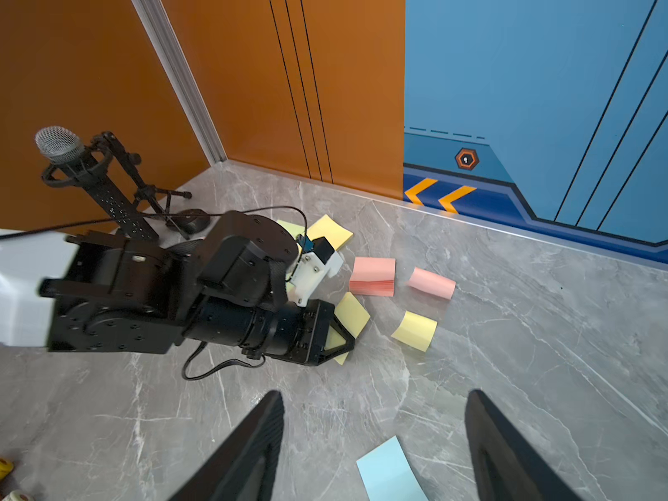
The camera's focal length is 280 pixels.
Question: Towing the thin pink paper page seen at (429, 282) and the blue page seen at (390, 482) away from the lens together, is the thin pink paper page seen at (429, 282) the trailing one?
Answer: No.

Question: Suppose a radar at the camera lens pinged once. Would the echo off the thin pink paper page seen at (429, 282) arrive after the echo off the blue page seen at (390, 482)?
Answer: Yes.

